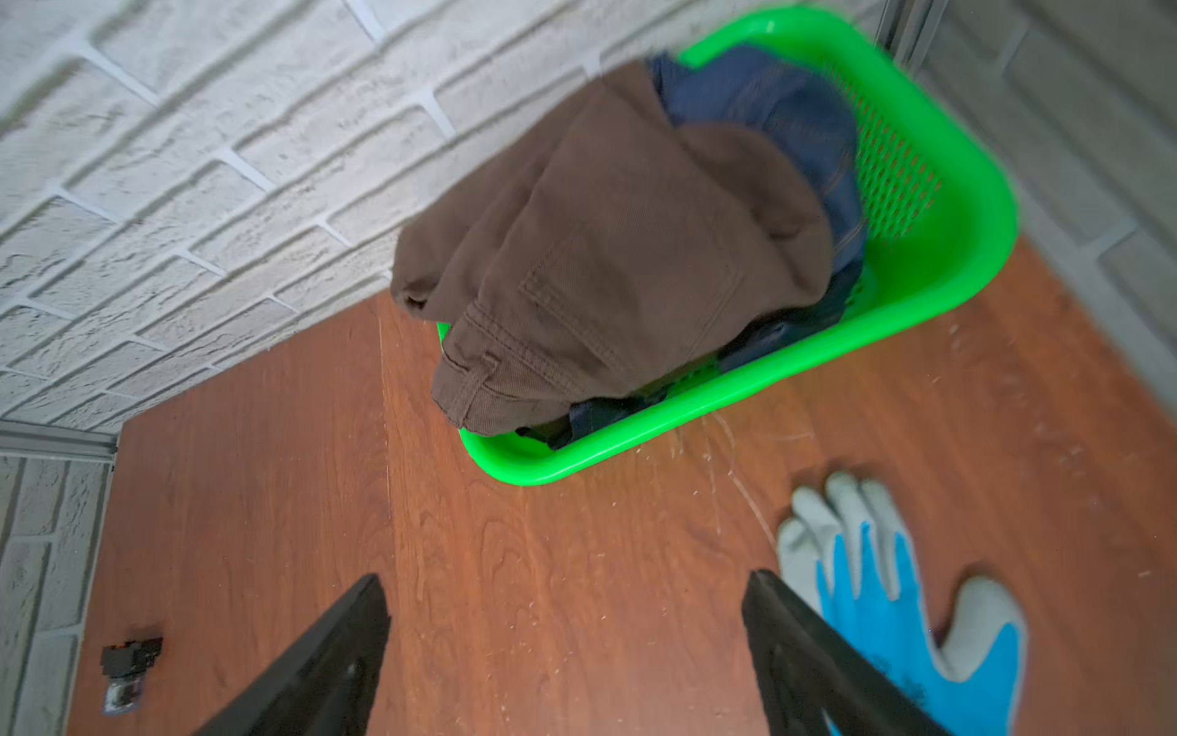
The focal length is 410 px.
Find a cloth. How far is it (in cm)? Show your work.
Pixel: (598, 259)
Endpoints: (442, 321), (782, 152)
Size in the image = √((782 - 442)² + (321 - 152)²) = 380 px
Physical size ≈ 25.8 cm
Distance from the camera = focal length · physical size / size in the image = 410 · 25.8 / 380 = 27.8 cm
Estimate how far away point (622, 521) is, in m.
0.351
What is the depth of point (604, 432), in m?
0.273
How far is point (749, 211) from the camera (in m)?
0.257
